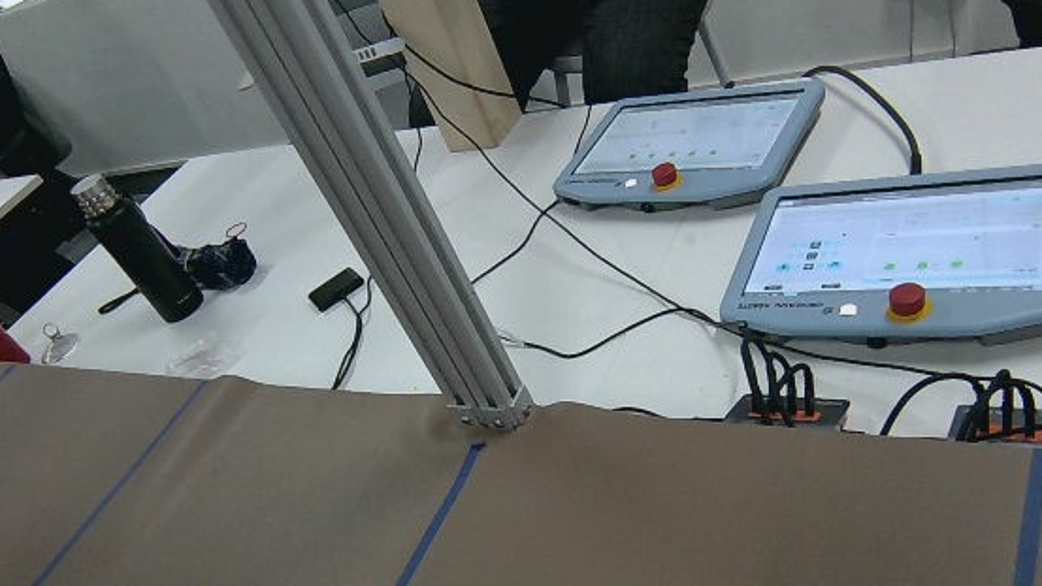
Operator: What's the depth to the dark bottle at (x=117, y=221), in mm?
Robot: 1207
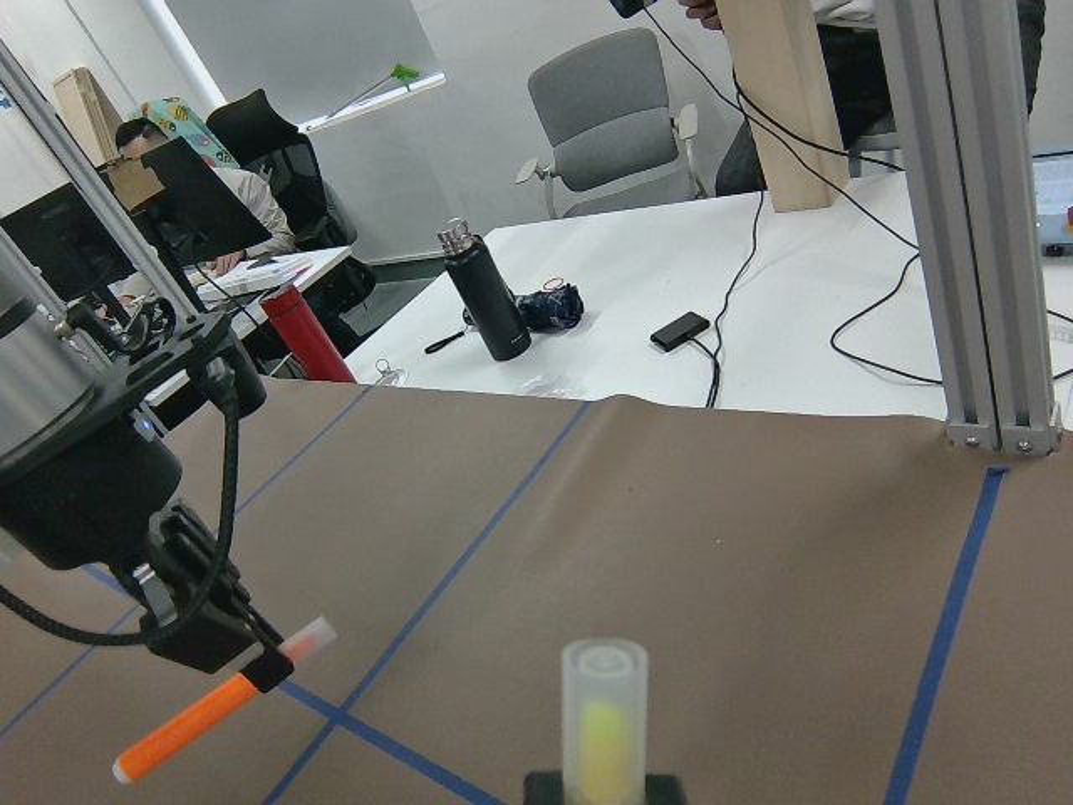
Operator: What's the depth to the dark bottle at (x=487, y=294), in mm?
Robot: 1173
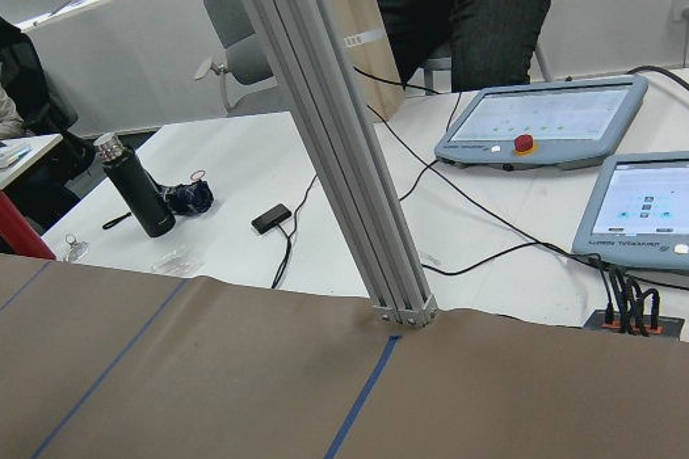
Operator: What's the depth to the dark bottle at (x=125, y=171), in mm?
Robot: 1218
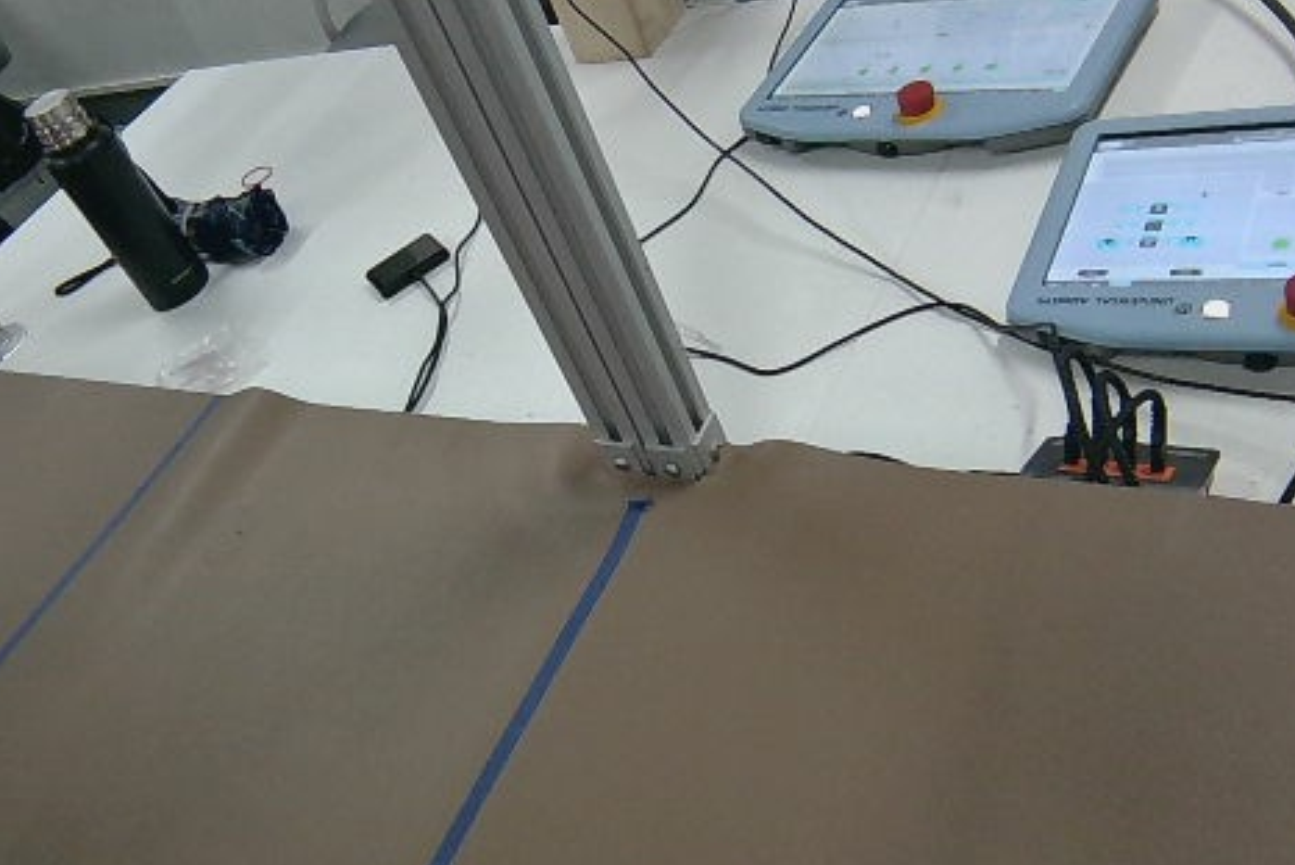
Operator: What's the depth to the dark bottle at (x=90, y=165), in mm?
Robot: 1209
